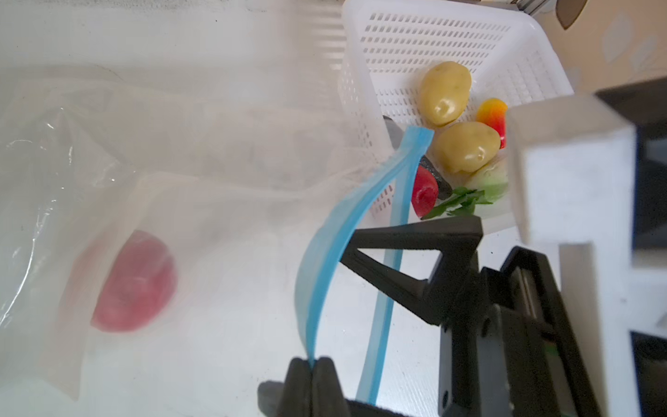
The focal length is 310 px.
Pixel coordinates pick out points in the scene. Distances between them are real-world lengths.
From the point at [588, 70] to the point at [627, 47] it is 6.5 centimeters.
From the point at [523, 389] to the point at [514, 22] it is 51.5 centimeters.
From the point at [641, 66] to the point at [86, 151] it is 89.6 centimeters.
